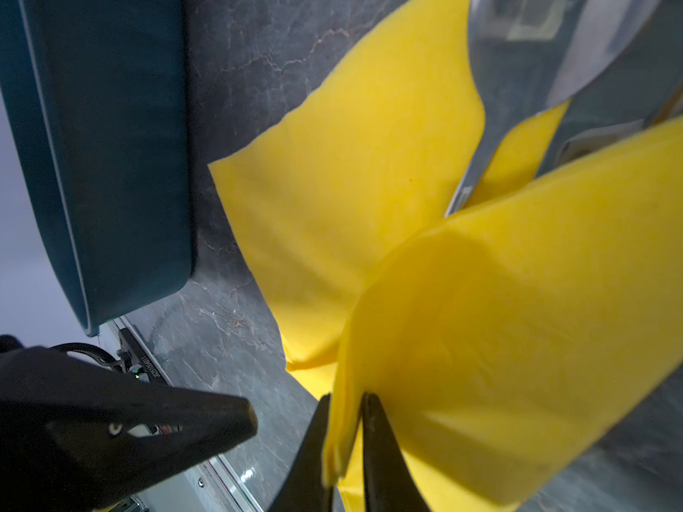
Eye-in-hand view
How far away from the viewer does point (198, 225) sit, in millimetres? 204 millimetres
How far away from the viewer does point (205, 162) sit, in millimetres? 176 millimetres
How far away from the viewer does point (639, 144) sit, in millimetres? 56 millimetres
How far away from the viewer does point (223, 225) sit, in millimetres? 181 millimetres
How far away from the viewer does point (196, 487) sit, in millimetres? 354 millimetres
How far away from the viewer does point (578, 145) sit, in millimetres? 65 millimetres
